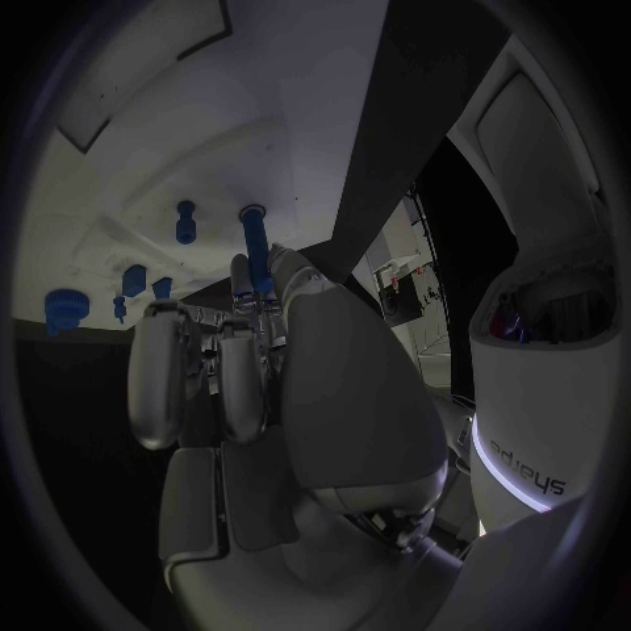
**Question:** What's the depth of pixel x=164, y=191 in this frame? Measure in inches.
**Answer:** The camera is separated from pixel x=164, y=191 by 3 in.

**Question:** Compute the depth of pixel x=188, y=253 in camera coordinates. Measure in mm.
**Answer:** From the viewpoint of this photo, pixel x=188, y=253 is 138 mm away.

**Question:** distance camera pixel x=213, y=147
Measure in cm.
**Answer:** Pixel x=213, y=147 has a depth from the camera of 7 cm.

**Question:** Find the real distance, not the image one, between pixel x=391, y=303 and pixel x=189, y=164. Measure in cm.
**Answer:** Straight-line distance, pixel x=391, y=303 to pixel x=189, y=164: 186 cm.

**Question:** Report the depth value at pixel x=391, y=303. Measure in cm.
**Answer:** The distance from the camera to pixel x=391, y=303 is 171 cm.

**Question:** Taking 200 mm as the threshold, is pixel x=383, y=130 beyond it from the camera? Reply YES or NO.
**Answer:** NO

